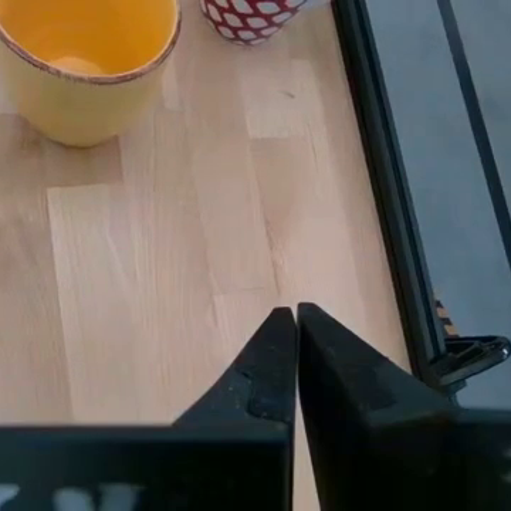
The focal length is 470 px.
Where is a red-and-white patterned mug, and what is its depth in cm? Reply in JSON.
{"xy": [246, 20], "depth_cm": 31.6}
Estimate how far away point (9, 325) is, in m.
0.253
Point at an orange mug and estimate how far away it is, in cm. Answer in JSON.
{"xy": [81, 50], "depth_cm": 28.3}
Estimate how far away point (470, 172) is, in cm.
159.9
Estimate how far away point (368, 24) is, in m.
0.379
